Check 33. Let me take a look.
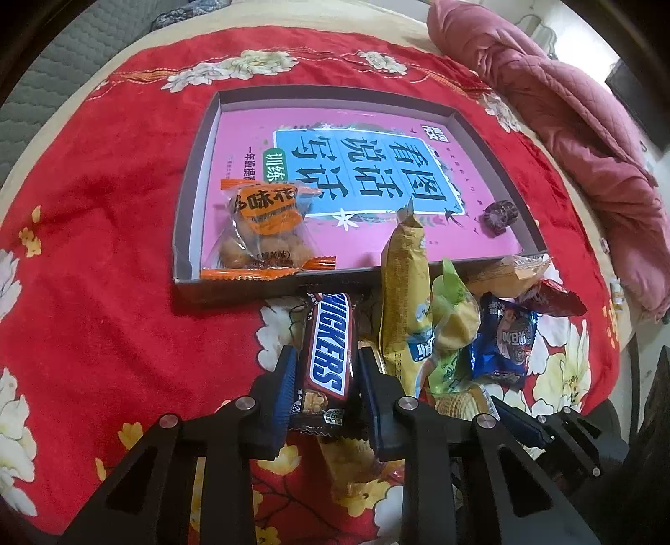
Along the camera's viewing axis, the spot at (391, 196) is 0.203 m out.
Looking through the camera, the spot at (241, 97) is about 0.211 m away.
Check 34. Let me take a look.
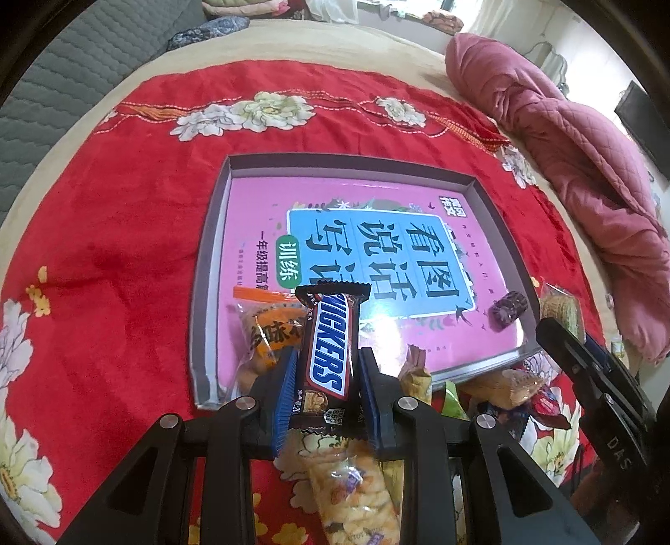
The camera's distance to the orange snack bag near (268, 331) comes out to 0.141 m.
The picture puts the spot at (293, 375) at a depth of 0.106 m.
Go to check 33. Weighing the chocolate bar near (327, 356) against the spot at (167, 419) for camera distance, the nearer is the spot at (167, 419).
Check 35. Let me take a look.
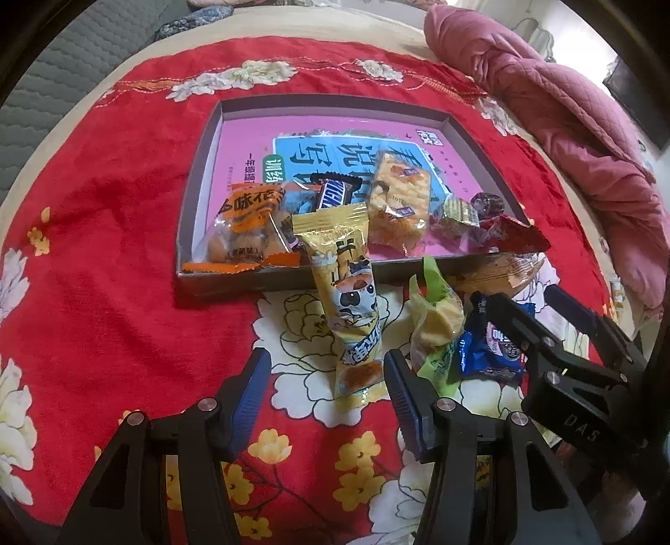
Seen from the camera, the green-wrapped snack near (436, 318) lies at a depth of 0.137 m.
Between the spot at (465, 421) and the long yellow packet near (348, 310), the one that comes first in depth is the spot at (465, 421).
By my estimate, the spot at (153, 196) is 0.180 m from the camera.
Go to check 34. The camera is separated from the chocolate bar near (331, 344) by 0.114 m.
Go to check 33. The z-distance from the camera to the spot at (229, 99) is 0.209 m.
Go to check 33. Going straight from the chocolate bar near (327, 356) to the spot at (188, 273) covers 0.091 m.
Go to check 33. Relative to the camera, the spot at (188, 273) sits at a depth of 0.132 m.
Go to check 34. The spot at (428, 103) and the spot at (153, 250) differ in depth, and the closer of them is the spot at (153, 250).
